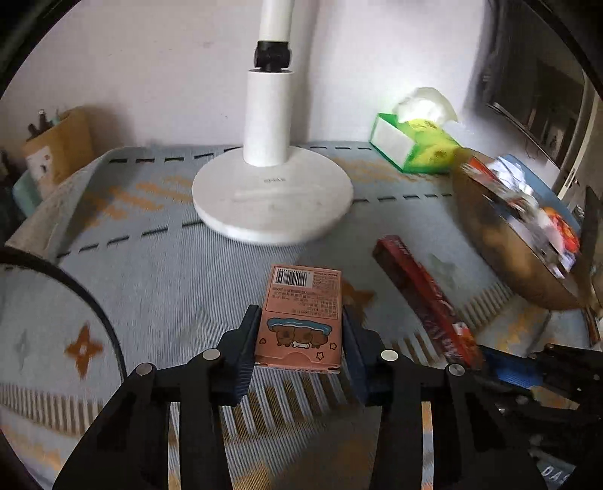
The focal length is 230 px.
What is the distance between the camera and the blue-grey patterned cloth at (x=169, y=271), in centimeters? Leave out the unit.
14.7
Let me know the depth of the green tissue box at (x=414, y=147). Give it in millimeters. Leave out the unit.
250
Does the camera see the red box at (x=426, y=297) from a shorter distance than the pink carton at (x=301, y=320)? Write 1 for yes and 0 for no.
0
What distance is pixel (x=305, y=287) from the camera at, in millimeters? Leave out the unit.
118
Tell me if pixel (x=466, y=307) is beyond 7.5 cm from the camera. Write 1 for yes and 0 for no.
1
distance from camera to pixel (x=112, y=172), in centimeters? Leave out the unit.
18.7
